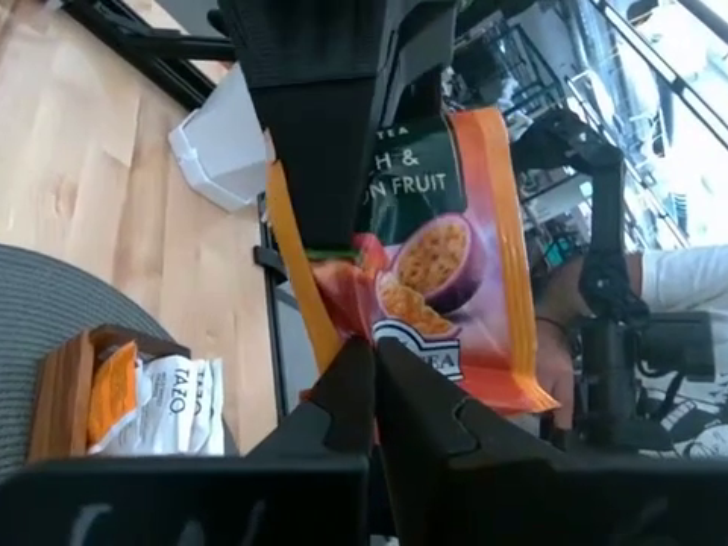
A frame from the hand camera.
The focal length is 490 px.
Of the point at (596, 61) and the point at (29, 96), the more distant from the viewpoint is the point at (596, 61).
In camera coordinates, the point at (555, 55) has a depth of 493.2 centimetres.
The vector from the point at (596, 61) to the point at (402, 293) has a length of 552.5 centimetres.
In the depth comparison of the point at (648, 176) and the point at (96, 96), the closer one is the point at (96, 96).
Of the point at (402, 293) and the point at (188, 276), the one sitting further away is the point at (188, 276).
